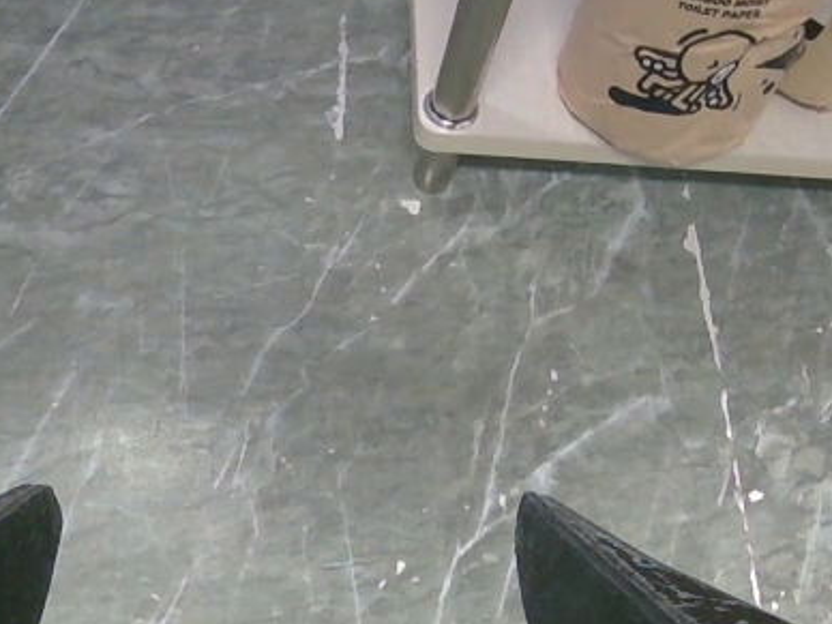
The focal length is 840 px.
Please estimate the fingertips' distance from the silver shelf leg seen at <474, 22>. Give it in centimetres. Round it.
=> 33
